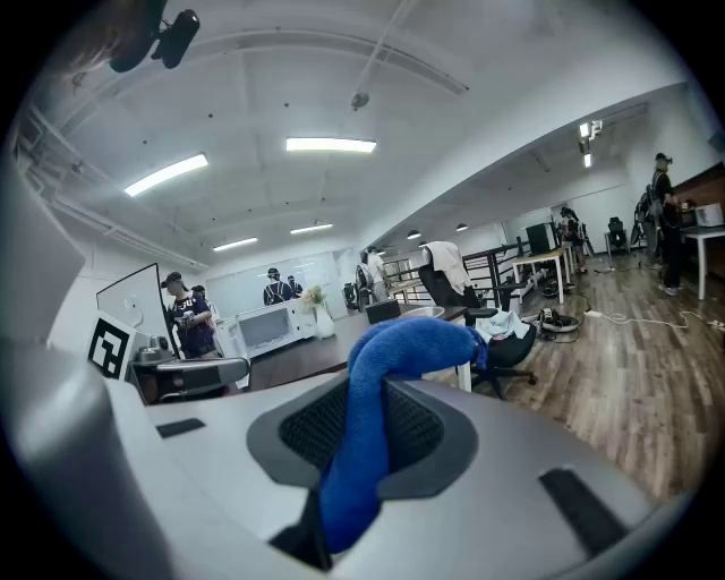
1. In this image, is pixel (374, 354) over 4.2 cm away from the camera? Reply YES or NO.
YES
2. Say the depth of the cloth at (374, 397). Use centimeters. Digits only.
9.4
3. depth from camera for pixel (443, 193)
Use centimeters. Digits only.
267.9
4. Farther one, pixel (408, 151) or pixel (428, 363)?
pixel (408, 151)
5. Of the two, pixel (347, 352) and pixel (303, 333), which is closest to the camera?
pixel (347, 352)
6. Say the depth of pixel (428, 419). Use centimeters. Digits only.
6.1
